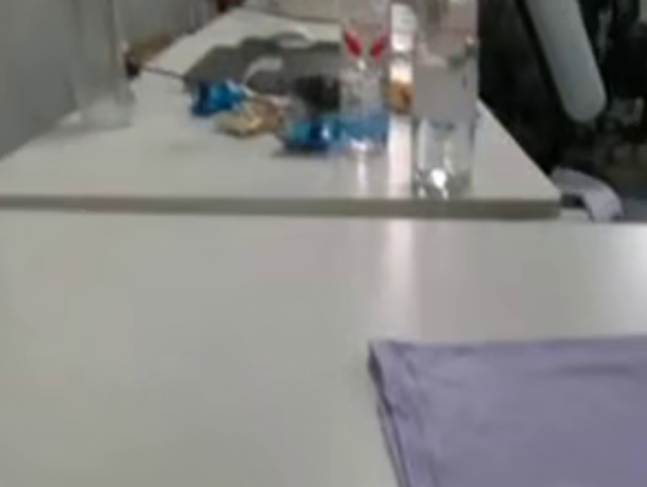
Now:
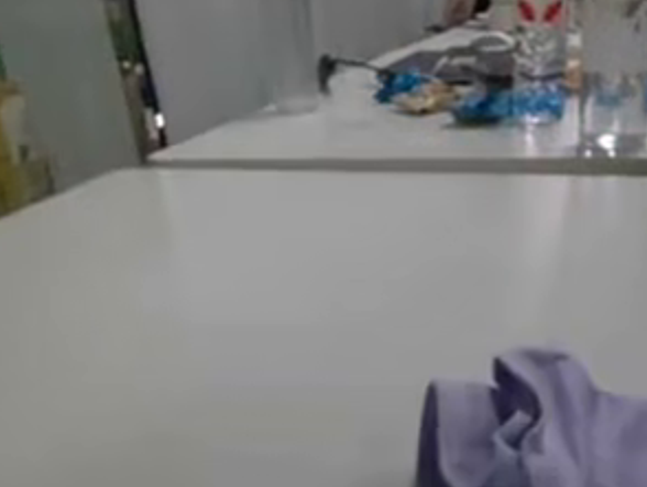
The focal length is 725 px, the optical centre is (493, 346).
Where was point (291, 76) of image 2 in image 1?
[97, 89]
